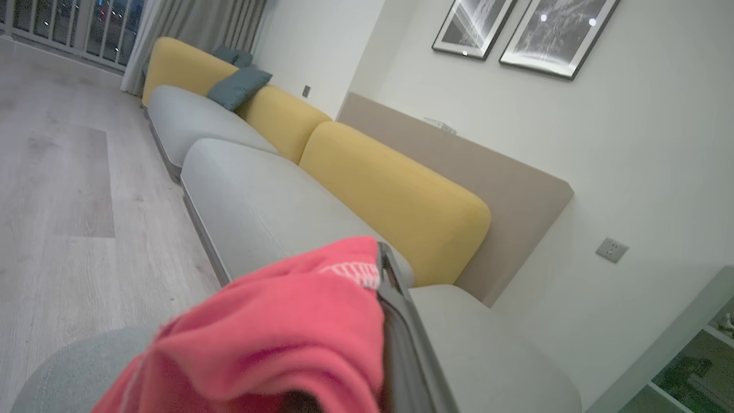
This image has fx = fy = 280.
From the camera's point of view, is the spot at pixel (230,186) more than 0.7 meters away?
yes
Tell me the distance from the camera to the spot at pixel (200,28). Answer in metres.
Around 3.10 meters.
Which has more distance from the camera: the spot at pixel (131,81) or the spot at pixel (668,78)?
The spot at pixel (131,81) is deeper.
nearer the camera? the spot at pixel (219,121) or the spot at pixel (383,63)
Should be the spot at pixel (219,121).
Could you estimate how far the spot at pixel (437,49) is from the camera, in metres?
Close to 1.94 meters.
